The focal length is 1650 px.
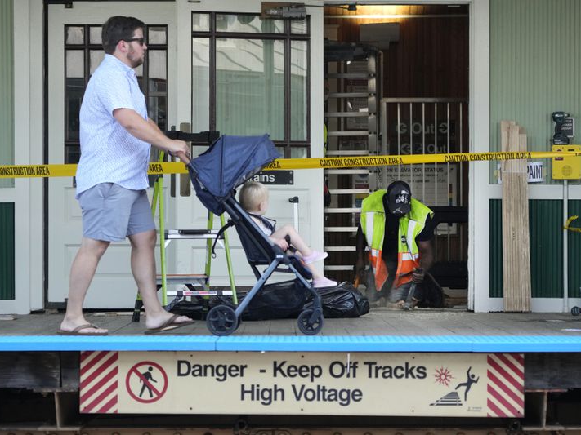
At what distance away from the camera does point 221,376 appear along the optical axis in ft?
26.8

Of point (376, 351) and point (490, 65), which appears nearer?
point (376, 351)

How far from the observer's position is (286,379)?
26.7 ft

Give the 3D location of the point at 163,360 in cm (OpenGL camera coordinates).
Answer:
(-63, -71, -818)

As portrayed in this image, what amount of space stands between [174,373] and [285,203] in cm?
550

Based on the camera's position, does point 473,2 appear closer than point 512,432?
No

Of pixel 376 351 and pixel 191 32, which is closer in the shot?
pixel 376 351

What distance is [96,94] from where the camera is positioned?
9.16m

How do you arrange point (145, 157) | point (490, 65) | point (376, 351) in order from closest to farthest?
point (376, 351) → point (145, 157) → point (490, 65)

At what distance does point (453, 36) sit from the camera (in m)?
22.0

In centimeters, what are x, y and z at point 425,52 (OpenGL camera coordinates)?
(181, 222, -2220)

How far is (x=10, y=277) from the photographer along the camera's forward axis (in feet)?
43.1

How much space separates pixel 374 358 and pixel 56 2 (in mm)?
6511

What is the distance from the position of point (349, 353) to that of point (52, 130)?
617 centimetres

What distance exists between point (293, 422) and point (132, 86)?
2.10 metres

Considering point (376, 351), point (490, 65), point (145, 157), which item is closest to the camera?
point (376, 351)

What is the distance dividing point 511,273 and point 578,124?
4.47ft

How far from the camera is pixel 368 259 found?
47.3ft

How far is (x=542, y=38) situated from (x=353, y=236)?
7006 mm

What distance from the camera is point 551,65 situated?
43.7 feet

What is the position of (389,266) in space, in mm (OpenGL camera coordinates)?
(846, -420, -14140)

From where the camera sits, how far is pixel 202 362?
26.8ft

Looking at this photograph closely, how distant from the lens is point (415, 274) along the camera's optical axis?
13.4 meters
